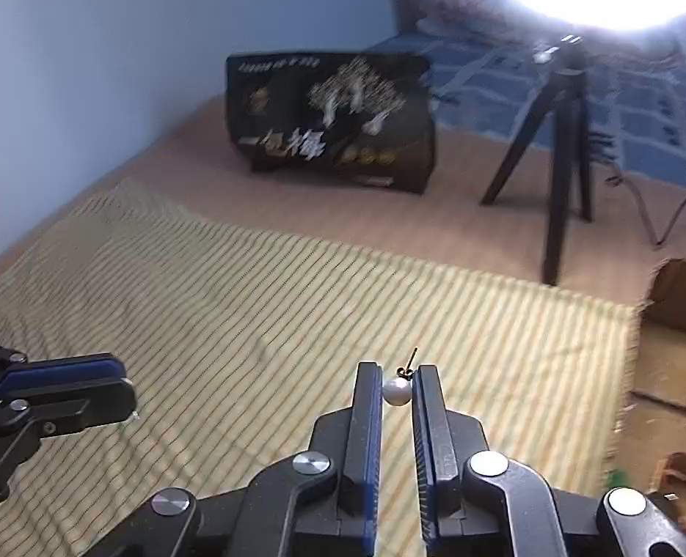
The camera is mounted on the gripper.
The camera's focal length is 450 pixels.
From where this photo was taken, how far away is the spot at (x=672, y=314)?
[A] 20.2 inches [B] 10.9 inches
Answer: B
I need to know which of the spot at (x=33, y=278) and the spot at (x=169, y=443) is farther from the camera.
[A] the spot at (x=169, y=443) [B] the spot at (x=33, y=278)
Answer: B
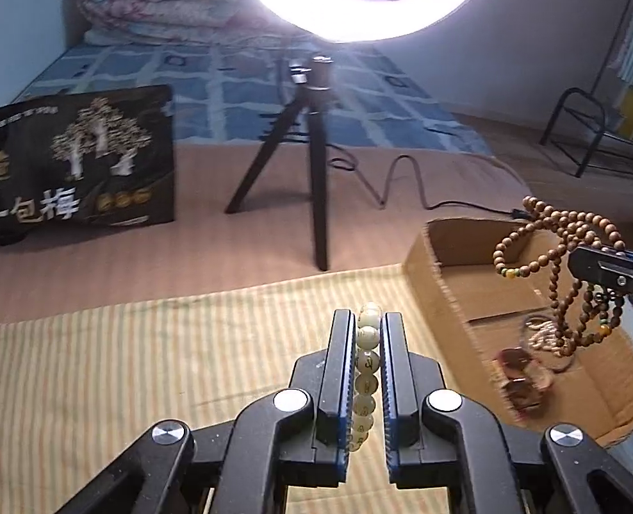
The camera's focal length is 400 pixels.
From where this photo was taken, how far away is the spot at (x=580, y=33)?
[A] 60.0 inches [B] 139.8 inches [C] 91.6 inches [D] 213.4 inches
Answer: A
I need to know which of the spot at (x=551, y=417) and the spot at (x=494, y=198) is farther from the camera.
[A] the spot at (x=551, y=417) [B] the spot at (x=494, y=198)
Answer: B
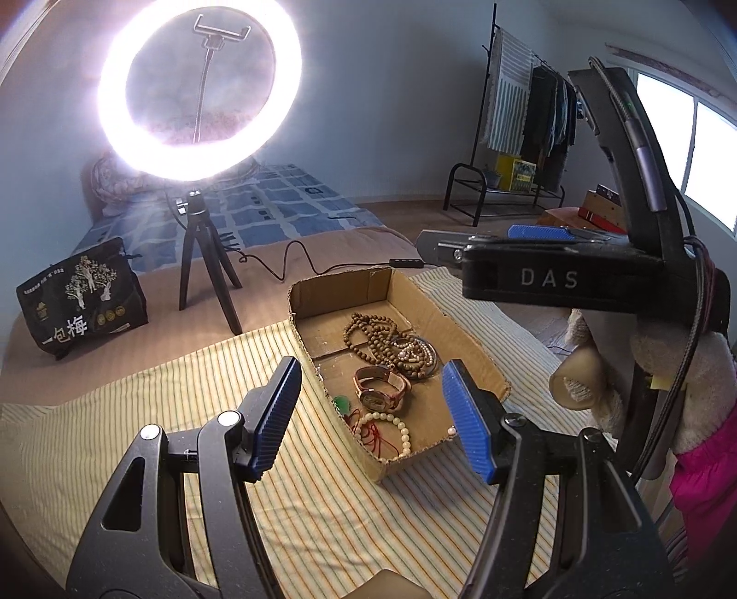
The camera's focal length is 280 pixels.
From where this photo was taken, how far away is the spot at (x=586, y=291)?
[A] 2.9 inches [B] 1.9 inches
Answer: A
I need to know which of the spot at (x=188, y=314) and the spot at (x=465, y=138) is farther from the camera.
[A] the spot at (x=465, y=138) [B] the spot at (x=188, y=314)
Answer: A
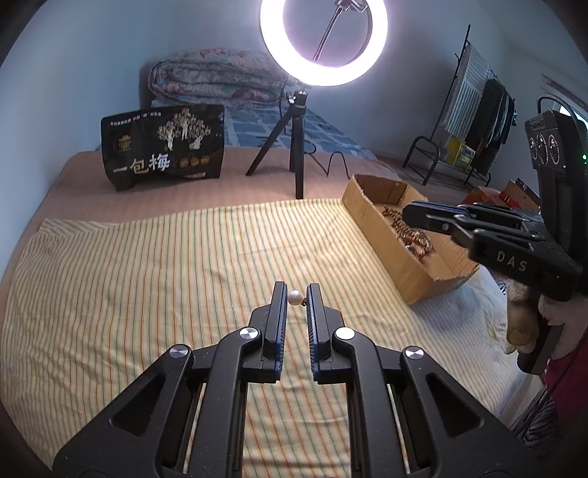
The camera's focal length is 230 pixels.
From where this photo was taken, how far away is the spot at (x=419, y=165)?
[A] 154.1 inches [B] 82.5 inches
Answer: B
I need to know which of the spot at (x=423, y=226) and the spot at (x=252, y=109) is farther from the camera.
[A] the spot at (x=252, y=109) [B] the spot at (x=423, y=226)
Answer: A
